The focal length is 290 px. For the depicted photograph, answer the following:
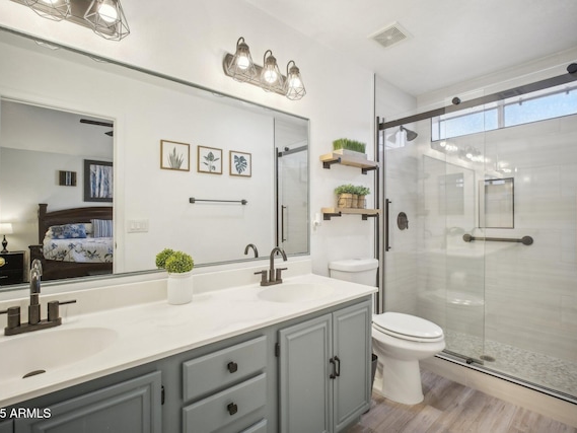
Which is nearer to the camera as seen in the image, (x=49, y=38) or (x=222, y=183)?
(x=49, y=38)

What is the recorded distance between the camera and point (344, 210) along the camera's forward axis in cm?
225

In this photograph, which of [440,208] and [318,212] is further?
[440,208]

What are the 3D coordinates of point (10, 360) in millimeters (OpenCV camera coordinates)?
(-946, 491, 1023)

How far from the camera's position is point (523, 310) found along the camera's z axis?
8.30 ft

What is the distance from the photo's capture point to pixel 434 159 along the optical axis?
2831 mm

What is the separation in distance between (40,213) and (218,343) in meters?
0.91

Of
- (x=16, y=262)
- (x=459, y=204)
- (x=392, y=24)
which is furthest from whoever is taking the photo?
(x=459, y=204)

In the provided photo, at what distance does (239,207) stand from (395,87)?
231 centimetres

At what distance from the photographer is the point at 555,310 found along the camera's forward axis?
235 centimetres

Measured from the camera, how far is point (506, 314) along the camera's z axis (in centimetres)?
262

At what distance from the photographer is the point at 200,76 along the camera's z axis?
167 centimetres

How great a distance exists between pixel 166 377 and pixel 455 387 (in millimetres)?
2236

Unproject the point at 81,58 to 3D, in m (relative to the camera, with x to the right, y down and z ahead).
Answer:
(-0.92, -0.71, 1.32)

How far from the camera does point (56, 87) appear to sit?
128 cm

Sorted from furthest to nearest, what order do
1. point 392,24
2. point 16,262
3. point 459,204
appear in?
point 459,204 → point 392,24 → point 16,262

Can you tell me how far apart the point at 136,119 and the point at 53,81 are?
0.33 metres

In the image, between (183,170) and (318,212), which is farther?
(318,212)

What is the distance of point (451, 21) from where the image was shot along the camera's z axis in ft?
6.49

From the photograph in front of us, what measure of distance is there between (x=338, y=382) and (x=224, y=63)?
1957 millimetres

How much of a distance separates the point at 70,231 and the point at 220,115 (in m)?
0.98

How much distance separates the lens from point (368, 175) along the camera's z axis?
2685mm

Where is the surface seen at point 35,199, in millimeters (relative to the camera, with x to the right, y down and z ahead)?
(-1023, -71, 1212)
